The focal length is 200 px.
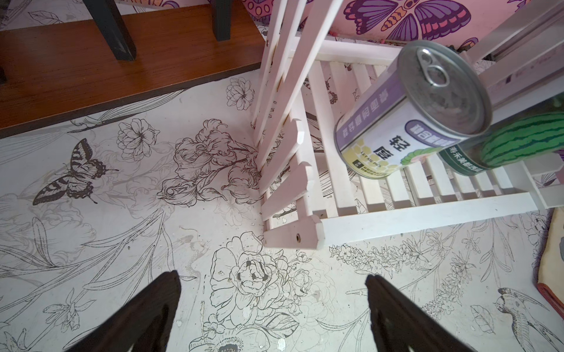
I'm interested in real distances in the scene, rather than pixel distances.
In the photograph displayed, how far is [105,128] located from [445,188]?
43.9 centimetres

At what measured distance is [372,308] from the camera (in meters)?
0.092

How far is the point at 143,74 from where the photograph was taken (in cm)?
30.7

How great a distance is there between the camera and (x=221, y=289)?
254 mm

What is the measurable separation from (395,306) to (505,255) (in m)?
0.491

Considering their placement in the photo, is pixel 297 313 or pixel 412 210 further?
pixel 297 313

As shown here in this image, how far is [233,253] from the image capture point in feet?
0.886

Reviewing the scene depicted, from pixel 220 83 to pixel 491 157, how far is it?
14.45 inches

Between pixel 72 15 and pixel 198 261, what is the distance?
1.422 feet

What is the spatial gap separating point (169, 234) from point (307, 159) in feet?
0.672

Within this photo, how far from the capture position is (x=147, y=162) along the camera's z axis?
28.2cm

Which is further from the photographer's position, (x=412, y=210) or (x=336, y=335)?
(x=336, y=335)

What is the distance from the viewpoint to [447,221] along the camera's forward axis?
0.617 ft

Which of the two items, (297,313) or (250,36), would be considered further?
(250,36)

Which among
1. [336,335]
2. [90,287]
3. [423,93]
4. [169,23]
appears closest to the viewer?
[423,93]

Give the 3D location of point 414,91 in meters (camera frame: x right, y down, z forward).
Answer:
(0.091, -0.048, 0.127)

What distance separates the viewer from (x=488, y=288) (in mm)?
337

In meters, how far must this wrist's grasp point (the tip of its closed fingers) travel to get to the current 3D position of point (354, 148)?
0.131

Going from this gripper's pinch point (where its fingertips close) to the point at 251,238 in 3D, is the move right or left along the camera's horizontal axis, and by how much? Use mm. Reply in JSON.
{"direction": "left", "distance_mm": 31}

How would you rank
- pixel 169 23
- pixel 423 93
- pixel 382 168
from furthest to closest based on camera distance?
1. pixel 169 23
2. pixel 382 168
3. pixel 423 93

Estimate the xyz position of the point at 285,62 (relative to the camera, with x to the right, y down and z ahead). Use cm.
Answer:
(1.1, -9.0, 17.3)

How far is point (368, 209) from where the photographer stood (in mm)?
186

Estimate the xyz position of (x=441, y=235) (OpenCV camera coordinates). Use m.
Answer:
(0.300, 0.105, 0.352)

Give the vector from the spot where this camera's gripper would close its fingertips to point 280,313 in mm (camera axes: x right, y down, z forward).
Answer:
(10, 124, 165)

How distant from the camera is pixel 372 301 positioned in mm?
92

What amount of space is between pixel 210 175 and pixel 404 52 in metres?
0.258

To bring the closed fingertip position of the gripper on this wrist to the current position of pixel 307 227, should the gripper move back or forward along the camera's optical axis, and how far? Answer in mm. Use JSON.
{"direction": "forward", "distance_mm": 46}
